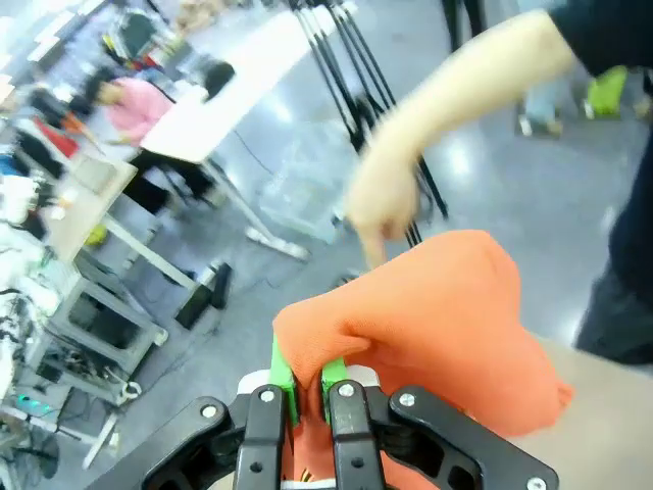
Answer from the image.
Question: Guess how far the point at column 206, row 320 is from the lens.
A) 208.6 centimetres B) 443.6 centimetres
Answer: A

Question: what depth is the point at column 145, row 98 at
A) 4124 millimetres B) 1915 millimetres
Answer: B

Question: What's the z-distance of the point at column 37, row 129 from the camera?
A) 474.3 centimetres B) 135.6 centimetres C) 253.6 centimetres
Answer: C

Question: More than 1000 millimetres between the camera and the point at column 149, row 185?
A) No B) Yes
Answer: B

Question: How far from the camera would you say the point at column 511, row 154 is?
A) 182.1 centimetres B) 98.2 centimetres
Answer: A

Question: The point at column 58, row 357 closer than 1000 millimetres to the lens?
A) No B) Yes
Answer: A

